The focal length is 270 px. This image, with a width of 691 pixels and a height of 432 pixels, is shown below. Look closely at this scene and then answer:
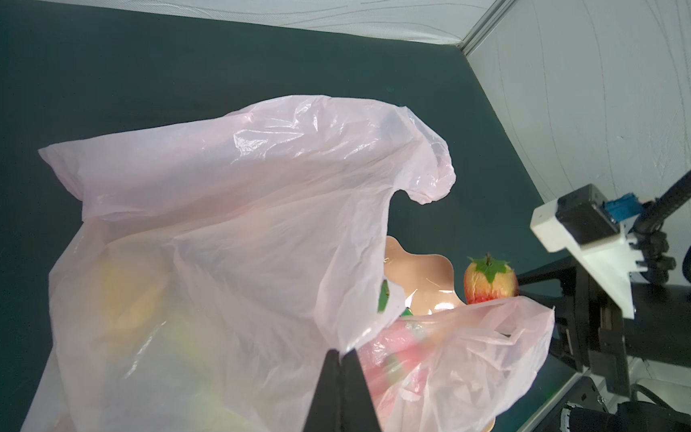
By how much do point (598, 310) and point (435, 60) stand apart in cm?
59.5

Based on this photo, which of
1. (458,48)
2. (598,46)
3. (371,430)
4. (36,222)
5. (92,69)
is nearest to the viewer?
(371,430)

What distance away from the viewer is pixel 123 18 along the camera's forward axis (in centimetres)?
37.0

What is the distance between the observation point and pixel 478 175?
1.864ft

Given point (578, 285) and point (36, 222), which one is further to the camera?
point (36, 222)

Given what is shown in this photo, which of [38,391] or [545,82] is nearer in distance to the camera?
[38,391]

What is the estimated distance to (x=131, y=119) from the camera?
330 mm

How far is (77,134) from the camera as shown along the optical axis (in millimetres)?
302

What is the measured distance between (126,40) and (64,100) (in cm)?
11.6

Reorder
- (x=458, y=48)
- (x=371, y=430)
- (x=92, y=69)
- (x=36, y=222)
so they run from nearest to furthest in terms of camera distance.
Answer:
(x=371, y=430)
(x=36, y=222)
(x=92, y=69)
(x=458, y=48)

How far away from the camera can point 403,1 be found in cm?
54.3

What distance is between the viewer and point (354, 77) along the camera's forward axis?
0.515 m

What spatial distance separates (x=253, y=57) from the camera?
437 millimetres

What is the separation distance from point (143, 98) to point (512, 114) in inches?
30.40

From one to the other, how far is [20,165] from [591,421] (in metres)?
0.790

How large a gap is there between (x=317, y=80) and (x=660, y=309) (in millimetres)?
488

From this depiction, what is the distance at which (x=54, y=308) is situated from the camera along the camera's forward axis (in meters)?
0.228

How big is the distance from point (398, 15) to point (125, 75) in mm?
508

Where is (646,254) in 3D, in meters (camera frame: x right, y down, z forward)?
(0.219, 0.026, 0.201)

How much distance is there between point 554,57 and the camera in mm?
598

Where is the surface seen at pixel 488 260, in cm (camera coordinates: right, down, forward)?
(14.2, 4.1, 27.2)

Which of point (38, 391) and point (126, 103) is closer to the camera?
point (38, 391)

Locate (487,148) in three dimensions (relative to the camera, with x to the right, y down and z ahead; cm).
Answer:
(32.1, -14.3, 61.7)
